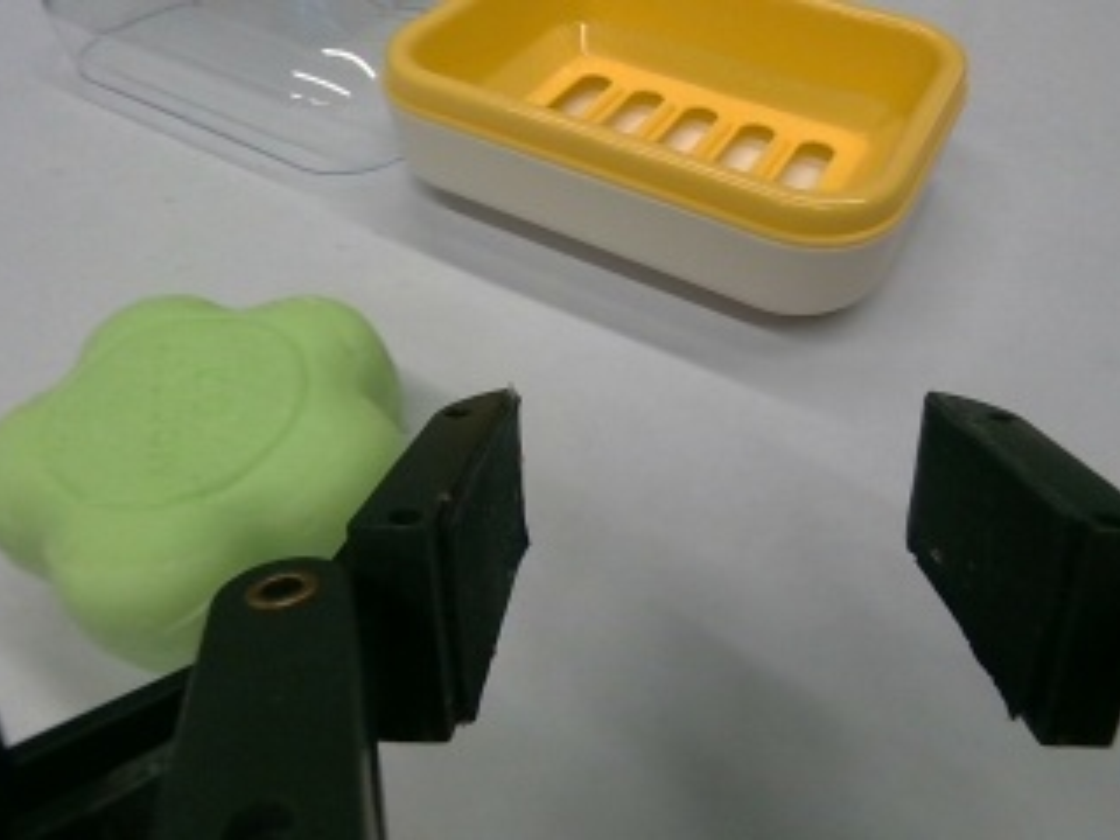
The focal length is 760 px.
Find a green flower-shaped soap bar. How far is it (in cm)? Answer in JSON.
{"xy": [187, 467], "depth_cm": 10.9}
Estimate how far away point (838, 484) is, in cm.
15.2
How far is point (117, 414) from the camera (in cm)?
11.4
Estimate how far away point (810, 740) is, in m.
0.122
